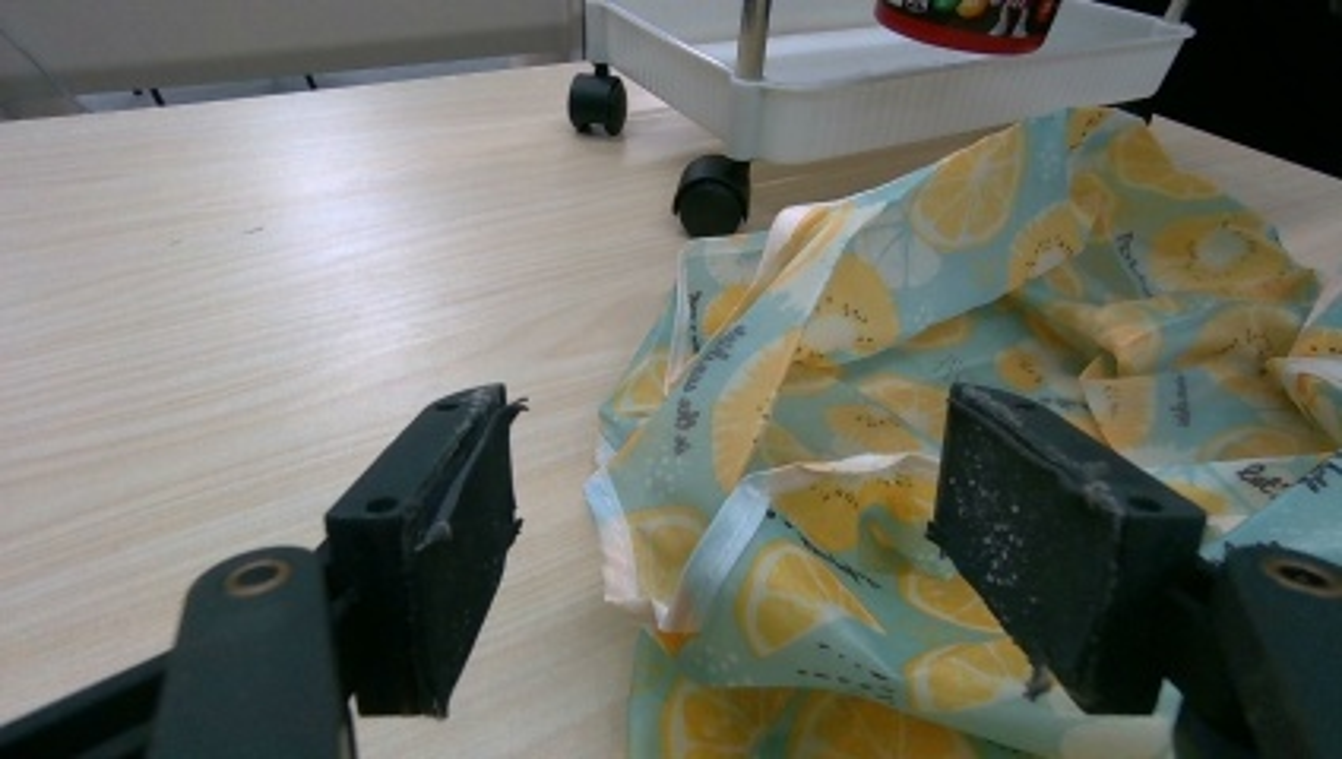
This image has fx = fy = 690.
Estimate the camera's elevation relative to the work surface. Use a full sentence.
The camera is 6.5 inches above the work surface.
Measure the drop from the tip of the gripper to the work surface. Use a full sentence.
To bring its tips level with the work surface, the hand must descend 3.5 inches.
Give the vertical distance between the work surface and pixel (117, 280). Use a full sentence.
Relative to the work surface, the height of pixel (117, 280) is 0.0 inches.
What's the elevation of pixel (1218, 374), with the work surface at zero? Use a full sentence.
Relative to the work surface, the height of pixel (1218, 374) is 1.0 inches.
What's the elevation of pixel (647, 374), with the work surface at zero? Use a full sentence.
Measured up from the work surface, pixel (647, 374) is at 0.7 inches.
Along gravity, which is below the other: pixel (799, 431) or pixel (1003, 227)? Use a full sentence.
Of pixel (799, 431) and pixel (1003, 227), pixel (799, 431) is lower.
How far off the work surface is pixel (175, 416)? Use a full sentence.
Measured up from the work surface, pixel (175, 416) is at 0.0 inches.
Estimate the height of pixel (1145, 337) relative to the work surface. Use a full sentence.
Relative to the work surface, the height of pixel (1145, 337) is 1.2 inches.
